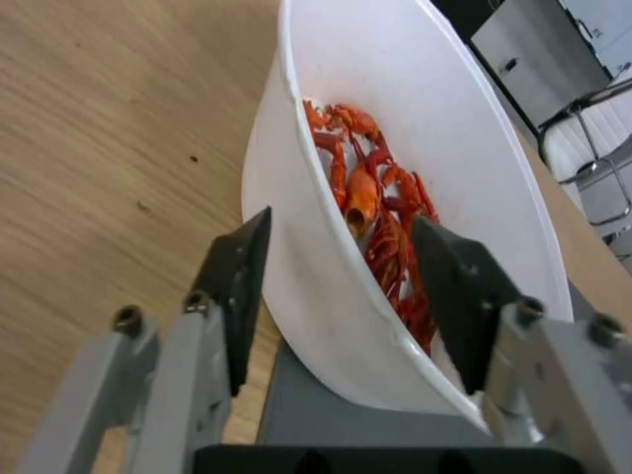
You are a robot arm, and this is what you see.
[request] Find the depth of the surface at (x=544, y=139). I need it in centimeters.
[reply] I'd say 209.6 cm.
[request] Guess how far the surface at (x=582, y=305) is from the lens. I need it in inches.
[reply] Estimated at 20.1 in.
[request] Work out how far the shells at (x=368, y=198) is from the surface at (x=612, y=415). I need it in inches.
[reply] Just about 7.0 in.
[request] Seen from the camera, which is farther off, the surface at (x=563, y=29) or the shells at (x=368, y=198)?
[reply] The surface at (x=563, y=29), by depth.
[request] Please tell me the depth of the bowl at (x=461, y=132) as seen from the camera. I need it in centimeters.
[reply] Around 25.8 cm.
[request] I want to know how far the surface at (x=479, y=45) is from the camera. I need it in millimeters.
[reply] About 2584 mm from the camera.
